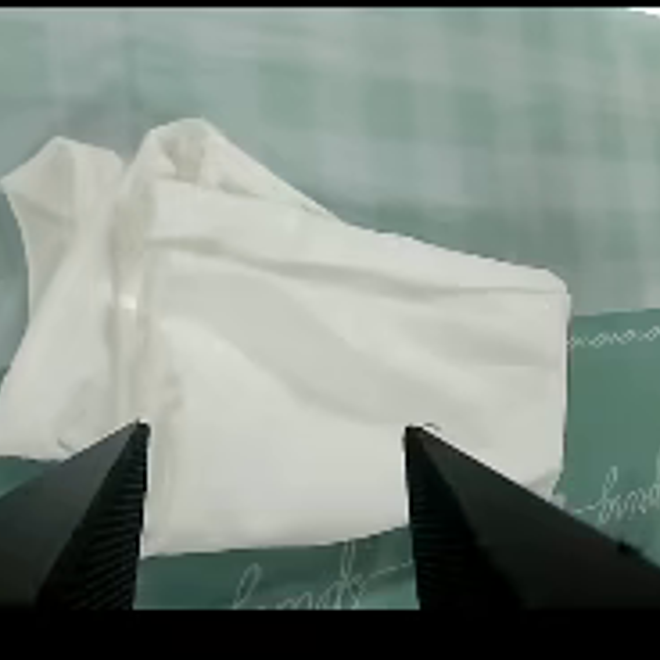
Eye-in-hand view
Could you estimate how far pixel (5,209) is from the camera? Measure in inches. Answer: 14.5in
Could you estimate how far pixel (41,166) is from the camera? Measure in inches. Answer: 15.0in
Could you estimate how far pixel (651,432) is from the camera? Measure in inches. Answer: 25.9in
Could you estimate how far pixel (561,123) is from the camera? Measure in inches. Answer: 24.8in
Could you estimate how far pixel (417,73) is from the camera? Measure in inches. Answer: 21.4in
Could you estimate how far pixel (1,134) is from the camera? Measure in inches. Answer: 14.7in
